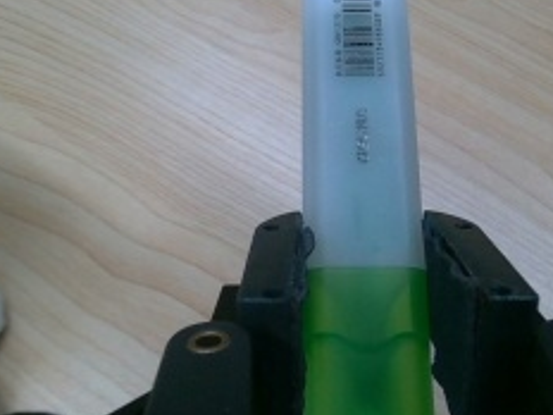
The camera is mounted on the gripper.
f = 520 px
Query: How far is the highlighter near 363,218 away from point 346,213? Use cm.
Result: 0.3 cm.
Query: Determine whether the highlighter near 363,218 is positioned farther from the camera than point 44,344.
A) No
B) Yes
Result: A
Query: Report the depth value at point 36,17.
A) 15.3 cm
B) 25.1 cm
Result: B
Query: between point 63,5 and point 346,213 which is further from camera
A) point 63,5
B) point 346,213
Result: A
